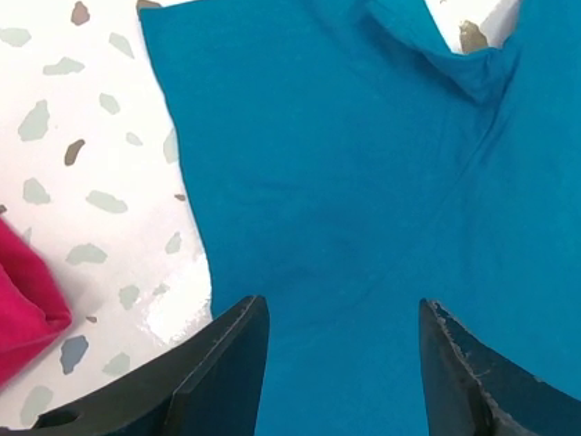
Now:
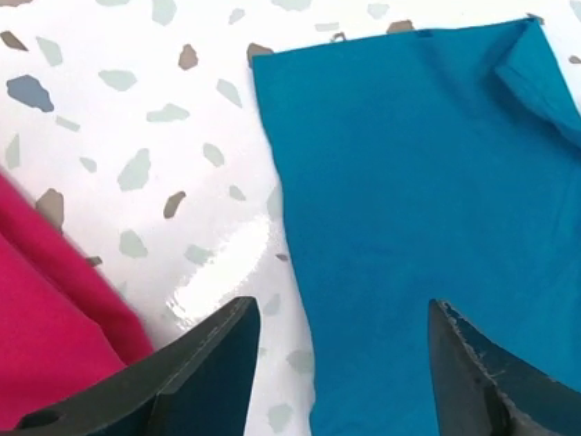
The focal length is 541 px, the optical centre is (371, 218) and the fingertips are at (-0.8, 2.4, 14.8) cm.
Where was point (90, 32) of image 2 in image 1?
out of view
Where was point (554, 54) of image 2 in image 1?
out of view
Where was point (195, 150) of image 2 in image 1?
[92, 100]
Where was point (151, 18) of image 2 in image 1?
out of view
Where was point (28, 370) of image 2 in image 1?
out of view
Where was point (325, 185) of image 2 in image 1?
[217, 127]
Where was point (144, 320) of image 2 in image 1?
[50, 263]
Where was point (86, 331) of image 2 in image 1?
out of view
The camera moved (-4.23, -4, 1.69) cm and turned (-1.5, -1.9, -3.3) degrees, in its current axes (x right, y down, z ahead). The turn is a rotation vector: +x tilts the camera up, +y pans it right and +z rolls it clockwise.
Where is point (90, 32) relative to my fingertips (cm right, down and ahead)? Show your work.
In image 1: out of view, so can't triangulate
Depth by eye ≈ 23.3 cm
Right of the camera = (x − centre x) × depth / focal length = (90 − 371) × 23.3 / 541 = -12.1 cm
Down from the camera = (y − centre y) × depth / focal length = (32 − 218) × 23.3 / 541 = -8.0 cm
Offset = (right, down, depth) − fingertips = (-12.1, -8.0, 23.3) − (-0.8, 2.4, 14.8) = (-11.3, -10.4, 8.5) cm
Between the fingers? no
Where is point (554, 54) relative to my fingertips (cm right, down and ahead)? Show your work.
In image 1: out of view, so can't triangulate
Depth by eye ≈ 24.1 cm
Right of the camera = (x − centre x) × depth / focal length = (554 − 371) × 24.1 / 541 = 8.2 cm
Down from the camera = (y − centre y) × depth / focal length = (54 − 218) × 24.1 / 541 = -7.3 cm
Offset = (right, down, depth) − fingertips = (8.2, -7.3, 24.1) − (-0.8, 2.4, 14.8) = (9.0, -9.7, 9.3) cm
Between the fingers? no
